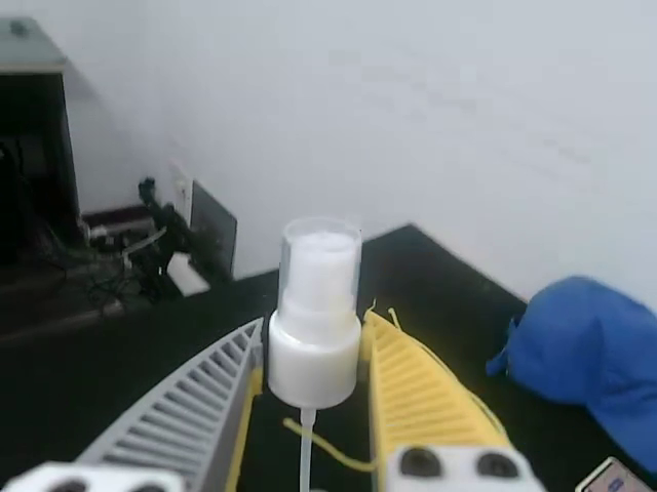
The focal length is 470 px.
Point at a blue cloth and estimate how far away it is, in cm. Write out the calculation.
Position in the image: (590, 350)
Edge pixels: (579, 404), (640, 303)
Apparent size = √((640 − 579)² + (404 − 303)²) = 118 px
True size ≈ 13.1 cm
Depth = focal length × true size / apparent size = 470 × 13.1 / 118 = 52.2 cm
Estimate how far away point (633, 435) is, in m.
0.49
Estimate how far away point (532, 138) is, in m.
0.61
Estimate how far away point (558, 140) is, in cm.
58.3
